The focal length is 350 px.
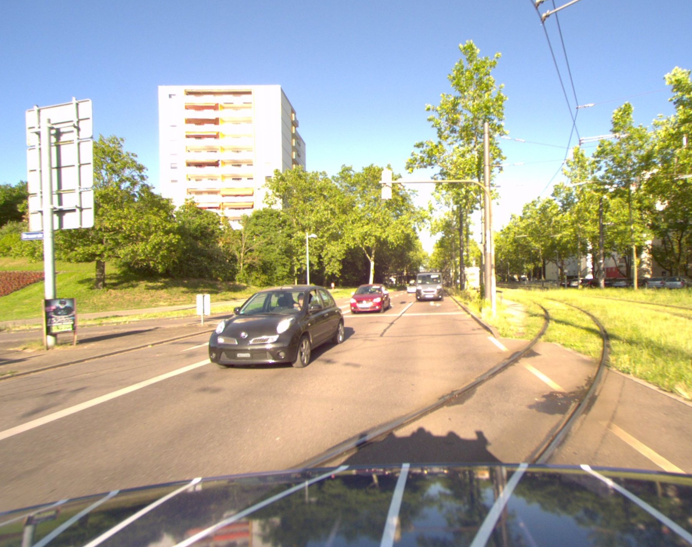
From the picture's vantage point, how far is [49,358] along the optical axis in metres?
9.58

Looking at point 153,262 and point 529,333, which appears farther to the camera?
point 153,262

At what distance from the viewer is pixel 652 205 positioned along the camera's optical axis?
4324 cm

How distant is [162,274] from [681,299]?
123 ft

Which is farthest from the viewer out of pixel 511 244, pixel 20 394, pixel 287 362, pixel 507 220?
pixel 511 244

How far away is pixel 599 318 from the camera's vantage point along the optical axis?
33.5 feet

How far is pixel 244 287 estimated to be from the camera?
39.2m

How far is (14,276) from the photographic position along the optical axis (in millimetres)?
31250

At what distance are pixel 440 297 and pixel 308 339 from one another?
2198cm

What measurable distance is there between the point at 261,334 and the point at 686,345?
8152mm

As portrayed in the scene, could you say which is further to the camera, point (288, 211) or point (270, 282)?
point (288, 211)

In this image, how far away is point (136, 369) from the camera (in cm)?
806

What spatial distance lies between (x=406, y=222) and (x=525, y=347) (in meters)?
42.3

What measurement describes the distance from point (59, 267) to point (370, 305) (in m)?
29.6

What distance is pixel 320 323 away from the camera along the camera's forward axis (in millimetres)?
7379

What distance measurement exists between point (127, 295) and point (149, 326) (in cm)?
1461

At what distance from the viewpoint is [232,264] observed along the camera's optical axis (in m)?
40.4

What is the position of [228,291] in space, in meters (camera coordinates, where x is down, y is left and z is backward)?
(1.81, 10.90, -36.21)

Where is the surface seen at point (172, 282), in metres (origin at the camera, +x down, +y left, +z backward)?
(0.89, 14.79, -33.95)

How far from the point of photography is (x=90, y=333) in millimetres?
15211

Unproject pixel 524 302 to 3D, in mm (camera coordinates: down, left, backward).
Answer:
(1562, -9857, -17664)

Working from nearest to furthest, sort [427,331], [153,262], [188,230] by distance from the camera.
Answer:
1. [427,331]
2. [153,262]
3. [188,230]

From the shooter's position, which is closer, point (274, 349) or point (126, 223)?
point (274, 349)
